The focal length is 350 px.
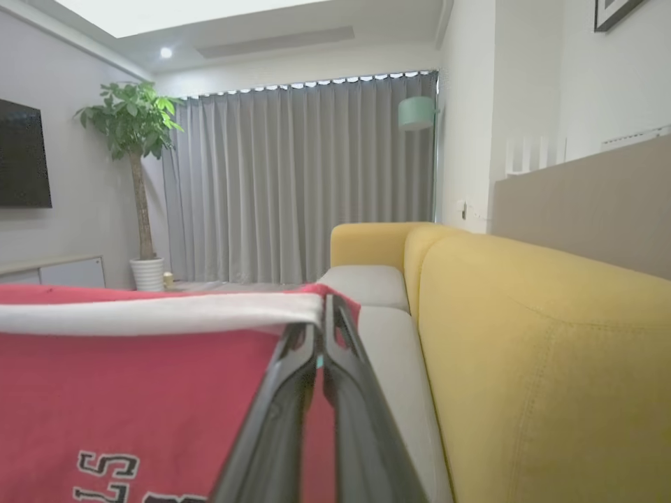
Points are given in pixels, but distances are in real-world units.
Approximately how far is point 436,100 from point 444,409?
3359 mm

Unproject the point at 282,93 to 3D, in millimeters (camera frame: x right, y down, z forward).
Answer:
(-564, -1643, 3703)

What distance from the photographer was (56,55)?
267.9cm

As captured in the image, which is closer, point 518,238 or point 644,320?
point 644,320

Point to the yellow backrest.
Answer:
[567,363]

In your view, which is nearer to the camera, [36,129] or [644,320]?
[644,320]

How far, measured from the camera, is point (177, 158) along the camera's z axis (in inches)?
155.09

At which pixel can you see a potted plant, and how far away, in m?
(135, 119), 3.038 m

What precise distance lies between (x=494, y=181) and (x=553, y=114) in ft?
1.15

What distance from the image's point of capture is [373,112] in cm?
360.0

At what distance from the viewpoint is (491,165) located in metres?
1.61

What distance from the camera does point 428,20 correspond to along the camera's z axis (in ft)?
10.16

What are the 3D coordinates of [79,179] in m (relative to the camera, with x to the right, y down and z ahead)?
(-2.156, -0.608, 2.804)

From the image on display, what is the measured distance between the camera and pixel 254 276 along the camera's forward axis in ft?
12.85

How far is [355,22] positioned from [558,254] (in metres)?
3.14

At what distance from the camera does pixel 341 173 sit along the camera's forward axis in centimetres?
368.6

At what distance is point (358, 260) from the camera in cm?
280.9

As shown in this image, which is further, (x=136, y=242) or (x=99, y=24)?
(x=136, y=242)

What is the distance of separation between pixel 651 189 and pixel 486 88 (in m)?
1.26
